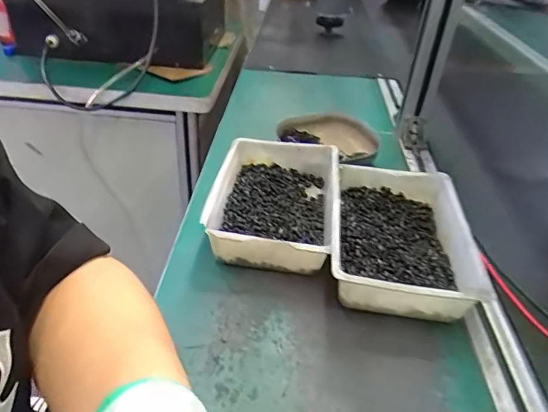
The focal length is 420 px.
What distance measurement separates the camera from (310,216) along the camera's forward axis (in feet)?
1.641

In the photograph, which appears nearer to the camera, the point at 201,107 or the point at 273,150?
the point at 273,150

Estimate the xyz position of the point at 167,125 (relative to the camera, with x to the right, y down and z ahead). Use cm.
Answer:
(-21.0, -15.9, 82.8)

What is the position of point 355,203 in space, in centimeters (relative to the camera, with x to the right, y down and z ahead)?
(9.6, -0.3, 49.4)

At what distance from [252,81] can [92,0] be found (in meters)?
0.383

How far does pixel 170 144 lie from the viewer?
848mm

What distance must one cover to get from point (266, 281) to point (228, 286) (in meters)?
0.040

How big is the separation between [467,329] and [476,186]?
37.4cm

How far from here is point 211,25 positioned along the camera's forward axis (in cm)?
103.6

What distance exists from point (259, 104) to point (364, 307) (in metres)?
0.622

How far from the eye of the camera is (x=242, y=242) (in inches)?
16.06

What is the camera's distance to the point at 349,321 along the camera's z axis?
396 millimetres

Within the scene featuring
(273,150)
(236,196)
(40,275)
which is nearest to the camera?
(40,275)

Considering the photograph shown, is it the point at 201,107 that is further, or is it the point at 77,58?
the point at 77,58

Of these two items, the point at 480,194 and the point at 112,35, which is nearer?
the point at 480,194

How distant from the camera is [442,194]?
0.514 m

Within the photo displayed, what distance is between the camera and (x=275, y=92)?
894 mm

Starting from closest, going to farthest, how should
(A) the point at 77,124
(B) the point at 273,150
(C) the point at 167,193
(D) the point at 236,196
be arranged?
(D) the point at 236,196 → (B) the point at 273,150 → (A) the point at 77,124 → (C) the point at 167,193

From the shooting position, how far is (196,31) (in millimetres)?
828

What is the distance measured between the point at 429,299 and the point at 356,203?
6.32 inches

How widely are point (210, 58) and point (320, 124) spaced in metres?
0.443

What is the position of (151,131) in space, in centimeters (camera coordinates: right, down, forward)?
(-24.4, -14.7, 83.2)

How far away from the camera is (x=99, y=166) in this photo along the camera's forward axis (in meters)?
0.817
